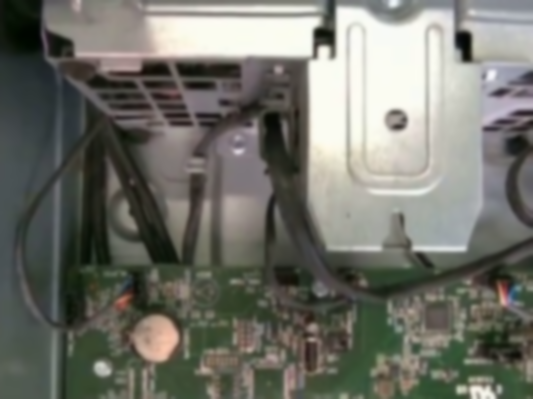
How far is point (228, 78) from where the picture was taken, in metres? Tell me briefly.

The depth of point (228, 78) is 0.154 meters.

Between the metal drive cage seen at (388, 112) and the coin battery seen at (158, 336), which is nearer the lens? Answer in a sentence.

Measured from the camera, the closer of the coin battery seen at (158, 336) and the metal drive cage seen at (388, 112) is the metal drive cage.

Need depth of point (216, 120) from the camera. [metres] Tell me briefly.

The distance from the camera to point (216, 120) is 0.208 meters.

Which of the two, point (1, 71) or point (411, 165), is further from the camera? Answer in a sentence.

Measured from the camera, the farther of point (1, 71) and point (411, 165) is point (1, 71).

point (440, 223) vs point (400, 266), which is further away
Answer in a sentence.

Comparing how far point (440, 223) and point (400, 266) are from the camera, the farther is point (400, 266).

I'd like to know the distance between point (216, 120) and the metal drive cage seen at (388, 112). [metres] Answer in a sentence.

The actual distance between point (216, 120) and the metal drive cage seen at (388, 112) is close to 0.093 meters.

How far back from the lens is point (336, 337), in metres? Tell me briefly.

From the lens, point (336, 337) is about 0.206 meters away.

